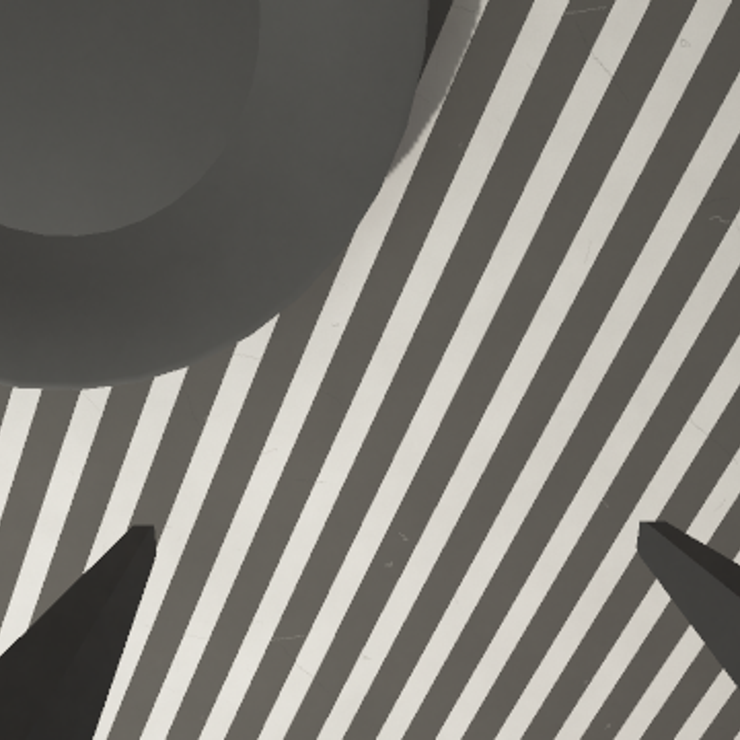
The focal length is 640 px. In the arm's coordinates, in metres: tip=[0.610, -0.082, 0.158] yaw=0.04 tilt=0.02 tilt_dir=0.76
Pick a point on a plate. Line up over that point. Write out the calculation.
Plate: pixel (40, 163)
Spot straight below the gripper: (345, 361)
Error right in the image ≈ -0.106 m
Error up in the image ≈ 0.075 m
Image right, in the arm's axes = (cos(yaw), sin(yaw)) = (cos(0.04), sin(0.04)) = (0.999, 0.040)
Image up, in the arm's axes = (-sin(yaw), cos(yaw)) = (-0.040, 0.999)
Move = error right · image right + error up · image up = -0.106 · (0.999, 0.040) + 0.075 · (-0.040, 0.999) = (-0.109, 0.071) m
Target = tip + move = (0.610, -0.082) + (-0.109, 0.071) = (0.501, -0.011) m
Distance to move = √((-0.109)² + 0.071²) = 0.130 m
Lined up already (within 0.02 m)? 0.130 ≥ 0.02, so no
